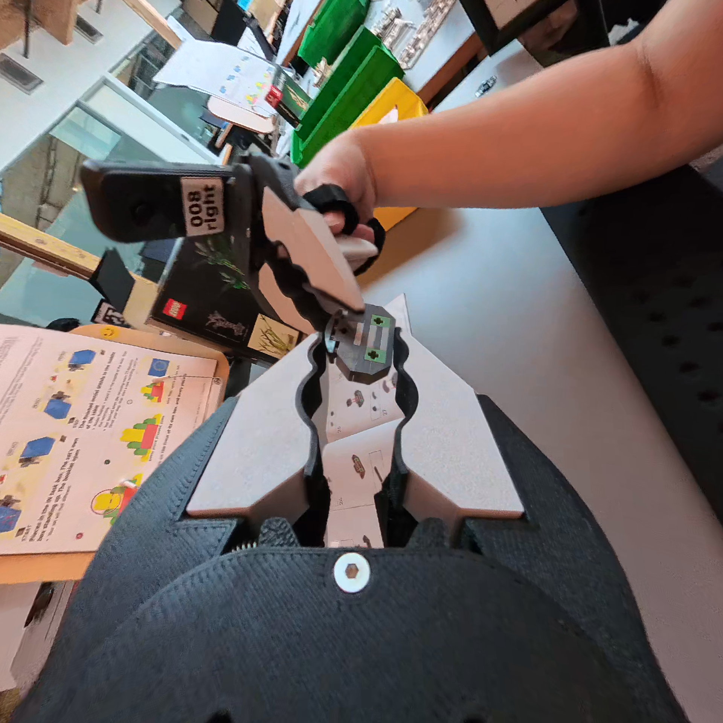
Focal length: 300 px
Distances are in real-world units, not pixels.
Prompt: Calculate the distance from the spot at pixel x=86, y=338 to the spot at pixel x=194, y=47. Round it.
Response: 55 inches.

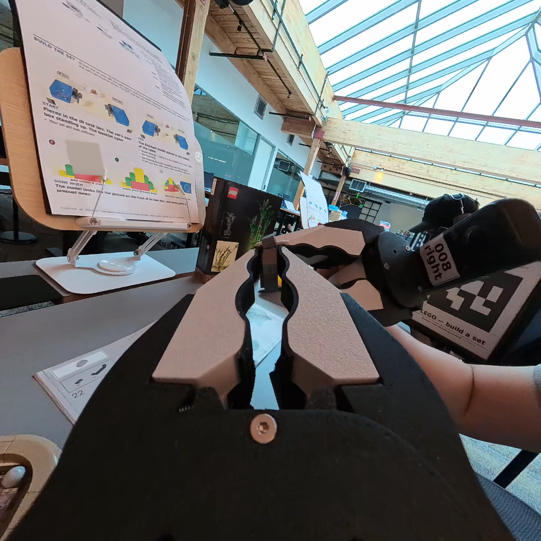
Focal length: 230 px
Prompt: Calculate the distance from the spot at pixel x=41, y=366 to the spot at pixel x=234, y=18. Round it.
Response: 218 inches.

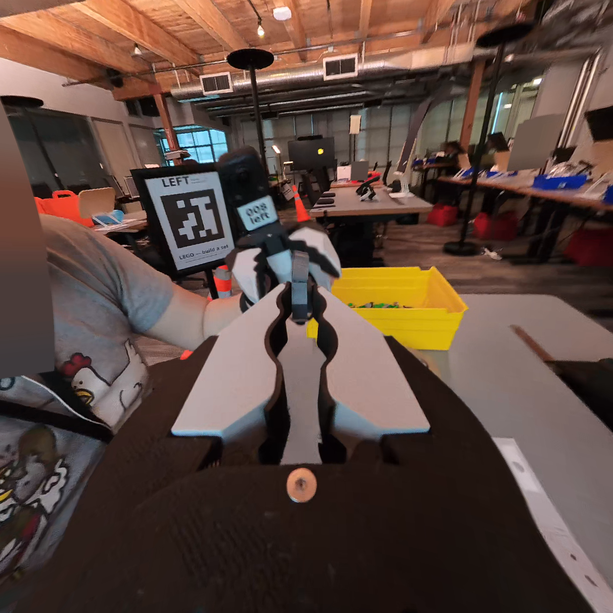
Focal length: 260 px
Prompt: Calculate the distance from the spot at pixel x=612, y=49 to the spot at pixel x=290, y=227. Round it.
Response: 316 inches.

